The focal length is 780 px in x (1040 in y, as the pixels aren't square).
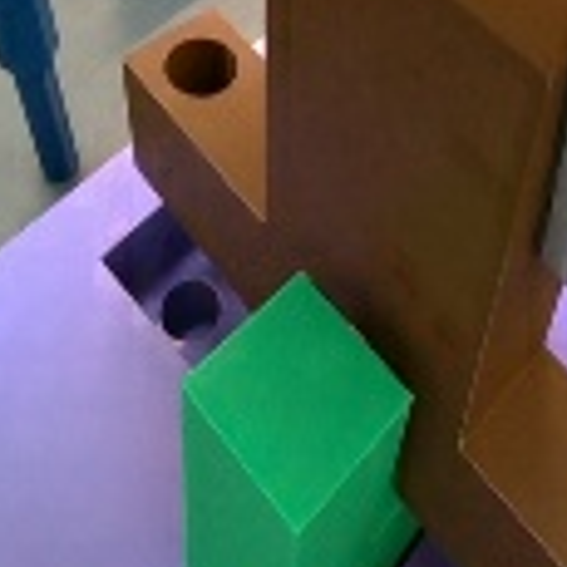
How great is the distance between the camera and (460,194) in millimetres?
126

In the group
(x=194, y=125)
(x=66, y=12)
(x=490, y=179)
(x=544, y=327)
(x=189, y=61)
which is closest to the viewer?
(x=490, y=179)

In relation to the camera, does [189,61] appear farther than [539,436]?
Yes

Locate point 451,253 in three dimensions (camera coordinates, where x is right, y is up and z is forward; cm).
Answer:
(3.0, 0.4, 13.4)

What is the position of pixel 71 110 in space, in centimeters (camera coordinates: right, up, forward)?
(-9.1, 5.7, 34.9)

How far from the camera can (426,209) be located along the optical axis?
0.14 m

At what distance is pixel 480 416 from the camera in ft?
0.52

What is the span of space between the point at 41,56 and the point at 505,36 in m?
0.22

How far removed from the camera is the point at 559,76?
0.11 metres

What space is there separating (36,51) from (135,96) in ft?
0.29

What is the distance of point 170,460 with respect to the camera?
0.21m

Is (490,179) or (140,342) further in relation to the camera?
(140,342)

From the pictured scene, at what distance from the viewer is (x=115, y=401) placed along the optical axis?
0.709ft

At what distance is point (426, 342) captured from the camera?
5.91 inches

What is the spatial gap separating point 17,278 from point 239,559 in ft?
0.37

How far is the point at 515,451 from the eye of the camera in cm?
15.6

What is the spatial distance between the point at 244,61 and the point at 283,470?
0.11 m

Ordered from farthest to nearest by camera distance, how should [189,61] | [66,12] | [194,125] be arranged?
[66,12] → [189,61] → [194,125]

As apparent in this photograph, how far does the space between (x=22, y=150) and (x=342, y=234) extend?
21.9 centimetres

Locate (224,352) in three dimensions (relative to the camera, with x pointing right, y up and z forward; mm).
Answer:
(-11, -10, 148)

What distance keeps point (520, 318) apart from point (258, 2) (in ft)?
0.86

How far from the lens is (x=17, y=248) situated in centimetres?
24.2
